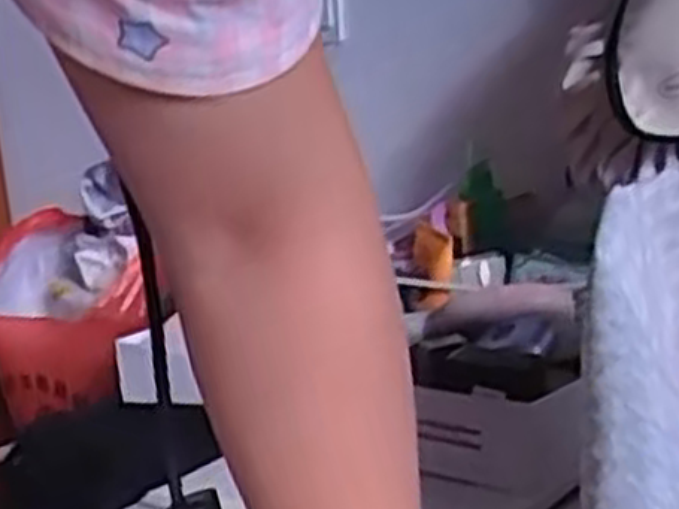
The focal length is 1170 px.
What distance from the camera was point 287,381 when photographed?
0.354 m

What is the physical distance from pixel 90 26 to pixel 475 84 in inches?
31.01

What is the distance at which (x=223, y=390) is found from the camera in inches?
14.46

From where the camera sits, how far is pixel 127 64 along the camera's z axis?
289 millimetres

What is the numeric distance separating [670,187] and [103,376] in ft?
2.208

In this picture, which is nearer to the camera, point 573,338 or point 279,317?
point 279,317

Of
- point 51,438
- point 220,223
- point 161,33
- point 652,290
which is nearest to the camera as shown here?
point 161,33

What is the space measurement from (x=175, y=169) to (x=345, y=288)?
6.3 centimetres

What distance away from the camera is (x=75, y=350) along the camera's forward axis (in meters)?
1.194

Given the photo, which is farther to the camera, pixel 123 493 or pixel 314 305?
pixel 123 493

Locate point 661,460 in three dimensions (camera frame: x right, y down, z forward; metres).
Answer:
(0.134, 0.085, 0.475)

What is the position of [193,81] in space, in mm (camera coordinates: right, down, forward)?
(-36, -43, 296)

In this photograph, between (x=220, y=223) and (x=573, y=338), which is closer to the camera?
(x=220, y=223)

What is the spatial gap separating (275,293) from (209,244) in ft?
0.080

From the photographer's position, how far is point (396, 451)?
1.256 ft

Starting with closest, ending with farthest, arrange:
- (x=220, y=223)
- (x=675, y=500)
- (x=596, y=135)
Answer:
(x=220, y=223) < (x=675, y=500) < (x=596, y=135)

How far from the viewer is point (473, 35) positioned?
1.045 m

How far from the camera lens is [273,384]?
355 millimetres

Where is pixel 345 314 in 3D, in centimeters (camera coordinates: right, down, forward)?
(0.2, 1.8, 35.3)

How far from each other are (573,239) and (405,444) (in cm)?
61.9

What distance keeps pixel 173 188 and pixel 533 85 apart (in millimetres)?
717

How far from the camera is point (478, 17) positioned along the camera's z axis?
104.4 cm

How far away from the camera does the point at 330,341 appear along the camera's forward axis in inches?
13.89
